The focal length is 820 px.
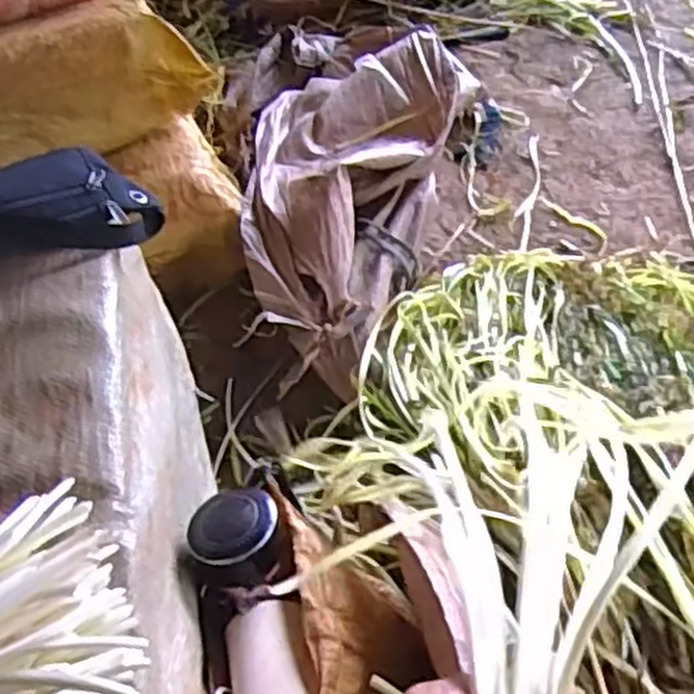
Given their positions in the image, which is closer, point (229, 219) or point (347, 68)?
point (229, 219)

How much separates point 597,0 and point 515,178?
47.2 cm

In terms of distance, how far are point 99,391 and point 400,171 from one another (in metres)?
0.483

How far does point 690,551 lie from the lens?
61.3 cm

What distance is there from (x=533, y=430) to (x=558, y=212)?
398 mm

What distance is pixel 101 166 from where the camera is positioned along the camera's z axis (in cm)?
71.8

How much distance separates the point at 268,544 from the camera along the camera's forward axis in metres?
0.607

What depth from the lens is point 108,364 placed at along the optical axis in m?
0.620

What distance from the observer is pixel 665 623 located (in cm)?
60.2

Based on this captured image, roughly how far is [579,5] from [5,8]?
35.89 inches

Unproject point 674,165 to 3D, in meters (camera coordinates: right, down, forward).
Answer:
(0.430, -0.238, 1.068)

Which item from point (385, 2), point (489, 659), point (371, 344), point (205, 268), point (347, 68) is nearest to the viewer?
point (489, 659)

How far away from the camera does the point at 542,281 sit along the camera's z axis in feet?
3.024

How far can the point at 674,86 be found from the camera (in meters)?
1.172

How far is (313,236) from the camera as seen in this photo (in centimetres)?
83.8

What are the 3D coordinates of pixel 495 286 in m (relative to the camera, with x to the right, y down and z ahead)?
(0.166, -0.068, 0.914)

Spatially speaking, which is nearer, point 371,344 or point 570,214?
point 371,344

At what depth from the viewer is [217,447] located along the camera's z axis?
81.2 centimetres

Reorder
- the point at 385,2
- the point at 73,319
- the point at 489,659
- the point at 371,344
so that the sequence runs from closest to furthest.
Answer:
the point at 489,659, the point at 73,319, the point at 371,344, the point at 385,2

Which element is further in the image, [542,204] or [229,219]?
[542,204]

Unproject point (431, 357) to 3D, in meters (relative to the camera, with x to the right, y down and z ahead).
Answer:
(0.085, 0.010, 0.835)

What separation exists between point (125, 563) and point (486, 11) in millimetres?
1095

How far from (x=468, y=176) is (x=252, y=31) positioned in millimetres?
423
